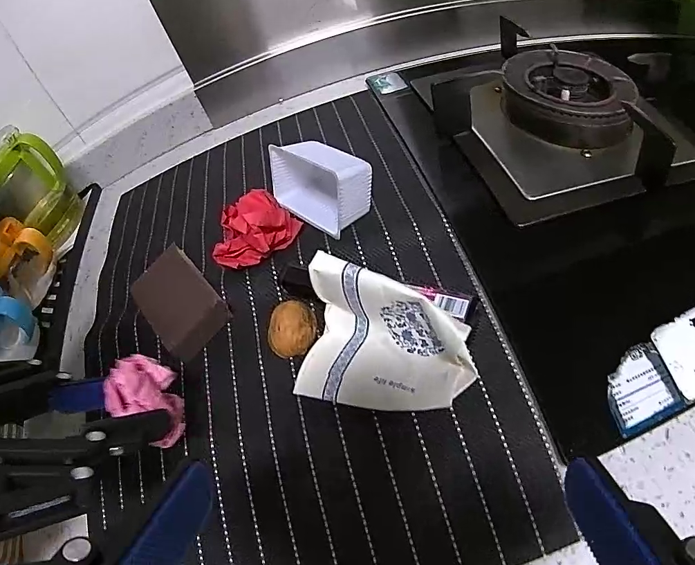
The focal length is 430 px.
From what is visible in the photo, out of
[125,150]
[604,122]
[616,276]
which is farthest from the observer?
[125,150]

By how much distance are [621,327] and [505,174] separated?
0.139 metres

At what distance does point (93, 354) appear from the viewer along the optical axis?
1.011 feet

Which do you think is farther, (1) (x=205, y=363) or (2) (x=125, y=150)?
(2) (x=125, y=150)

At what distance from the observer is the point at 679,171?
256mm

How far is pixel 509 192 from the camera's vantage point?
27.8cm

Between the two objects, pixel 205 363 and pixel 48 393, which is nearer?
pixel 48 393

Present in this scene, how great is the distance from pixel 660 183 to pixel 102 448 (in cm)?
36.7

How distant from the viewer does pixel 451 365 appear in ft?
0.677

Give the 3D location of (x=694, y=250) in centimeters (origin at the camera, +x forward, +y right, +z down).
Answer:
(21.7, 23.2, -3.1)

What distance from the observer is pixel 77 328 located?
1.116ft

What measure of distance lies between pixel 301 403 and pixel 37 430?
0.861 ft

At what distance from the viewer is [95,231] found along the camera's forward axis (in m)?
0.425

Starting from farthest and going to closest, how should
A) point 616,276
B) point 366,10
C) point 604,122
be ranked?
point 366,10 > point 604,122 > point 616,276

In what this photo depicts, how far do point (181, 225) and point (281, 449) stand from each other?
0.239 metres

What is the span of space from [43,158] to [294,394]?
411 millimetres

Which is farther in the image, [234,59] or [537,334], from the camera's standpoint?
[234,59]

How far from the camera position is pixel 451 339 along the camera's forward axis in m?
0.195

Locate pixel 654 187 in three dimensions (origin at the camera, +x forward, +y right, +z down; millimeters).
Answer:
(240, 214, -76)

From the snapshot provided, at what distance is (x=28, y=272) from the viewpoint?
1.204 ft

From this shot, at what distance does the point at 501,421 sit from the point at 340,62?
412 millimetres

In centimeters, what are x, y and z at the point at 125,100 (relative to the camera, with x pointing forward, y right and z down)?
(41.8, -26.1, -22.0)

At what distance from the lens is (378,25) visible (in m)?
0.413
